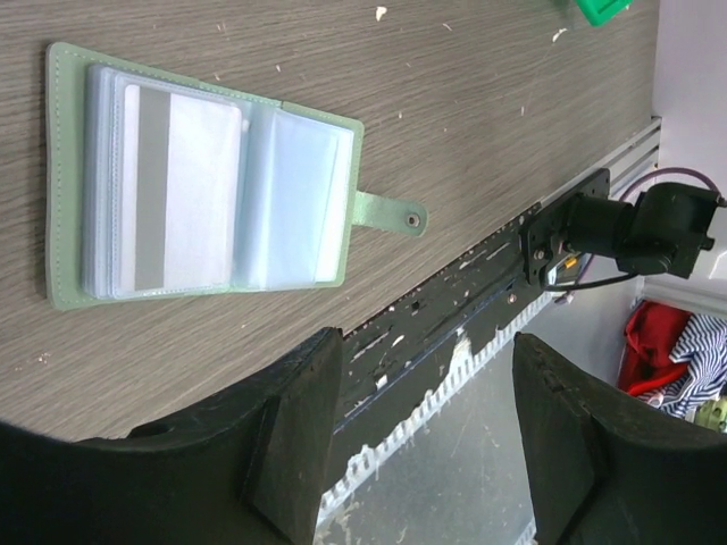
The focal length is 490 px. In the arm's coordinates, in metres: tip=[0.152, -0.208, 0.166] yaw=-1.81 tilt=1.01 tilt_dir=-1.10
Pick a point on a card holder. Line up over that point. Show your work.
Card holder: pixel (208, 203)
Spot straight below the gripper: (204, 259)
Error right in the picture ≈ 0.005 m
Error up in the picture ≈ 0.027 m
Picture right, in the arm's axes = (cos(yaw), sin(yaw)) = (cos(-1.81), sin(-1.81)) = (-0.237, -0.972)
Picture up, in the arm's axes = (-sin(yaw), cos(yaw)) = (0.972, -0.237)
Move = error right × picture right + error up × picture up = 0.005 × (-0.237, -0.972) + 0.027 × (0.972, -0.237) = (0.025, -0.011) m
New position = tip + move = (0.152, -0.208) + (0.025, -0.011) = (0.177, -0.219) m
Length of the move = √(0.025² + (-0.011)²) = 0.027 m
Lined up before the move (within 0.02 m)? 0.027 ≥ 0.02, so no
